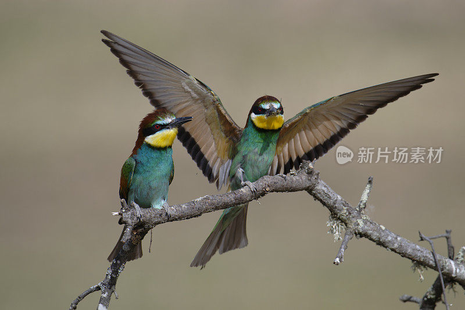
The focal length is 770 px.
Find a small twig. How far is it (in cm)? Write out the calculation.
Position in the image: (343, 246)
Edge pixels: (336, 264), (350, 229)
Apparent size = sqrt((350 - 336)**2 + (264 - 229)**2) = 38 px
Physical size ~ 4.3 cm
Depth = focal length * physical size / apparent size = 770 * 4.3 / 38 = 87.1 cm
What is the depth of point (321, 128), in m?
1.078
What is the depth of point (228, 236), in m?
1.077
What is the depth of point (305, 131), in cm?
108.5
